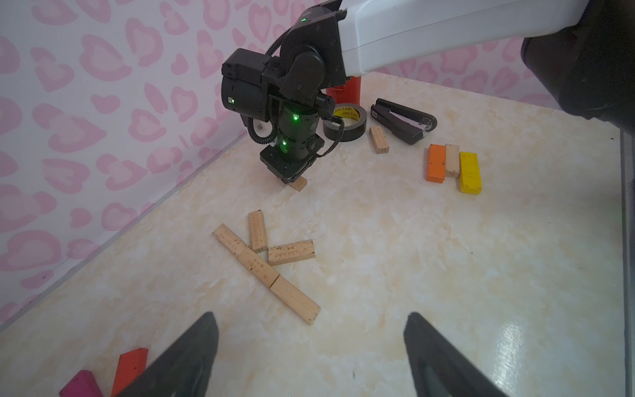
How far left or right of the fingertips is the pale wood block at <298, 251>?
=> 2.0 cm to the left to line up with the pale wood block at <298, 251>.
How far left or right of the fingertips is the orange block at <435, 175>?
=> 23.1 cm to the right to line up with the orange block at <435, 175>.
How far left or right of the fingertips is the yellow painted block at <470, 172>?
=> 29.3 cm to the right to line up with the yellow painted block at <470, 172>.
Estimate how far from the lens the yellow painted block at <470, 172> is.
=> Roughly 40.7 cm from the viewpoint.
Would a 53 cm advance of the TCP along its approach vector fall short of the orange block at <435, 175>? True or false?
=> false
